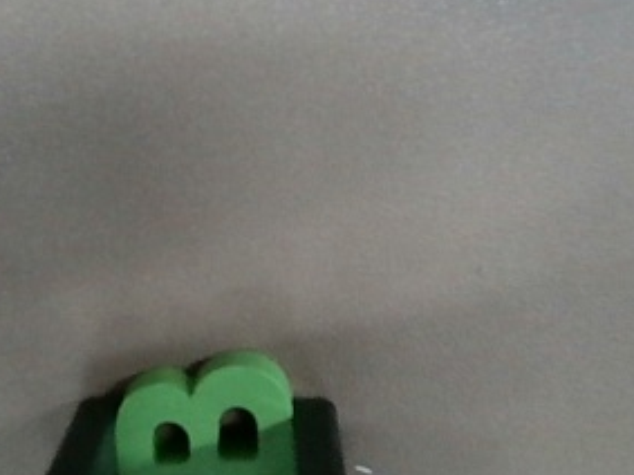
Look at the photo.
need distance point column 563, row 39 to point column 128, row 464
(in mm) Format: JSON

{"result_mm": 103}

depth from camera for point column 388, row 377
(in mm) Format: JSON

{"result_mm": 159}

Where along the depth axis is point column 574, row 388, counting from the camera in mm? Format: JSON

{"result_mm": 162}

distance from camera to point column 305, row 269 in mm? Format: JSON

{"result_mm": 153}

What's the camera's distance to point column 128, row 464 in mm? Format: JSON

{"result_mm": 152}

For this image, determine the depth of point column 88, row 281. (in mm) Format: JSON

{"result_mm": 151}

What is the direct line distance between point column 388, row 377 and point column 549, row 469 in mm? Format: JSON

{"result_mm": 35}

